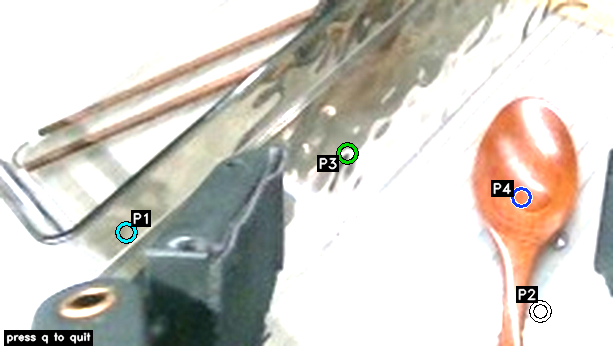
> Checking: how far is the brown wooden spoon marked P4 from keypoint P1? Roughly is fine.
14 centimetres
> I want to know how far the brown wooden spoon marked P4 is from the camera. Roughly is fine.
22 centimetres
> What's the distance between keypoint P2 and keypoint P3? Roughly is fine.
9 centimetres
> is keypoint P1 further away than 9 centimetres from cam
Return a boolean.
true
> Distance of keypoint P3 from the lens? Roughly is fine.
23 centimetres
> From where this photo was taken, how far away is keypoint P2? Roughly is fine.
21 centimetres
